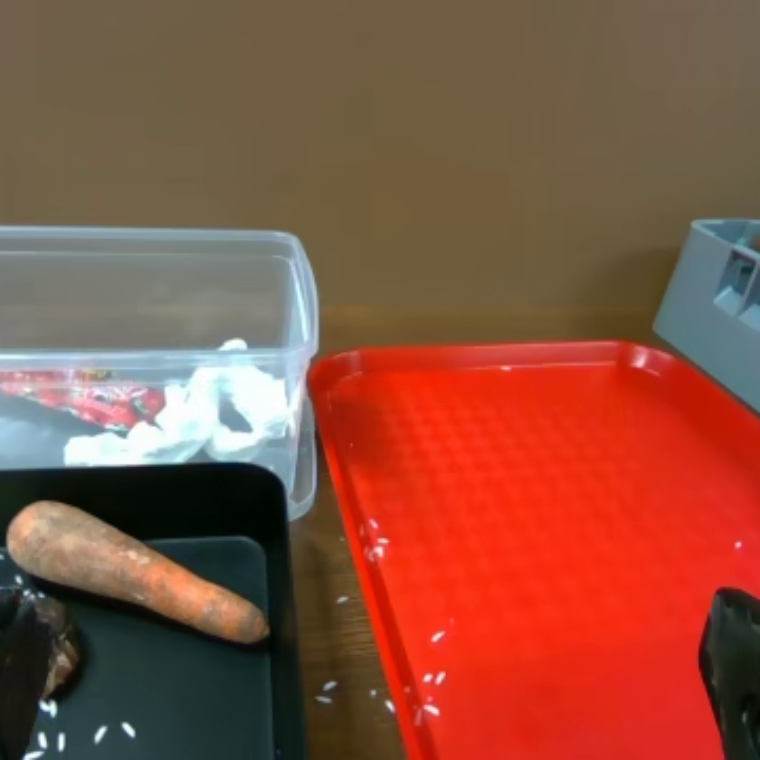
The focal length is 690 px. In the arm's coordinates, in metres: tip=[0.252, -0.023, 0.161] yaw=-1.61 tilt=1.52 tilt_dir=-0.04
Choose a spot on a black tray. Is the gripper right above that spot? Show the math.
Black tray: pixel (252, 687)
Going straight down, the gripper lands: below the picture
Gap right in the picture ≈ -0.037 m
Gap up in the picture ≈ 0.118 m
Picture right, in the arm's axes = (cos(yaw), sin(yaw)) = (cos(-1.61), sin(-1.61)) = (-0.039, -0.999)
Picture up, in the arm's axes = (-sin(yaw), cos(yaw)) = (0.999, -0.039)
Move = gap right × picture right + gap up × picture up = -0.037 × (-0.039, -0.999) + 0.118 × (0.999, -0.039) = (0.119, 0.032) m
New position = tip + move = (0.252, -0.023) + (0.119, 0.032) = (0.371, 0.009) m
Distance to move = √(0.119² + 0.032²) = 0.123 m
Lined up (within 0.02 m)? 0.123 ≥ 0.02, so no
